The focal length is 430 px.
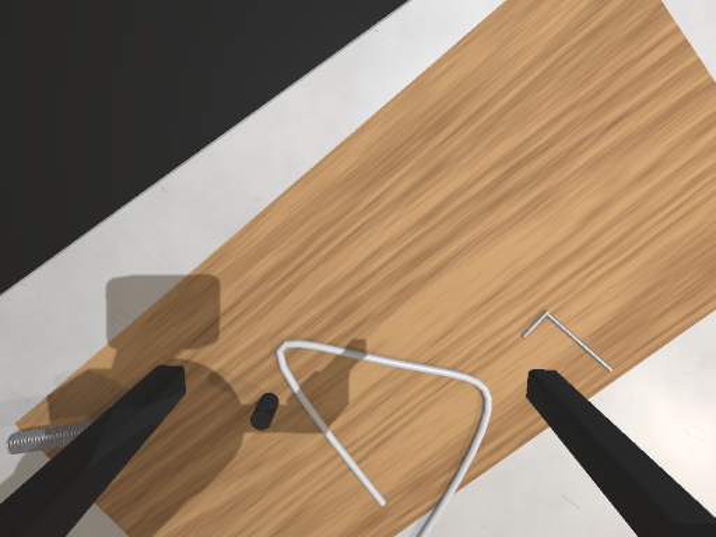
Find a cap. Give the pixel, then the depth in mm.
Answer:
[265, 411], 309 mm

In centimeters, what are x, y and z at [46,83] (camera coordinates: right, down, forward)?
(-85.1, -50.7, 118.6)

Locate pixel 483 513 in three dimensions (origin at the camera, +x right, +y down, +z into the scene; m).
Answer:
(0.102, 0.199, 0.353)

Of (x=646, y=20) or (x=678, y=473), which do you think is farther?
(x=678, y=473)

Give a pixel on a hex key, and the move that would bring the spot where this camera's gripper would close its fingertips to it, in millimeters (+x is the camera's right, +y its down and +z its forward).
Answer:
(571, 334), offset (159, 15, 191)

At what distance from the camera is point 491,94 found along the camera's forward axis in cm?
29.8

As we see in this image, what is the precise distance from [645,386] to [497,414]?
11.4cm

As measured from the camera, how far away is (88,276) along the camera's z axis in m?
0.33

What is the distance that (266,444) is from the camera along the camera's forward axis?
345mm

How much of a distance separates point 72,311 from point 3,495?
17.4cm

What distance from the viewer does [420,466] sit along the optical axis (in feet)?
1.14

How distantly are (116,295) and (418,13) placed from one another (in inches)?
11.65

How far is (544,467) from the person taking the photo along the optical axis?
345 mm

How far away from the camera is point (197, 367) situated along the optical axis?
1.100ft

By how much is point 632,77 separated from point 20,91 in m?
1.47

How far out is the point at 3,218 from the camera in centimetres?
125.2

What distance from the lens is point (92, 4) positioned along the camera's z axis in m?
1.15

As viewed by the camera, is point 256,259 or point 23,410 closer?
point 256,259

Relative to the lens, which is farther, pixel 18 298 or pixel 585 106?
pixel 18 298
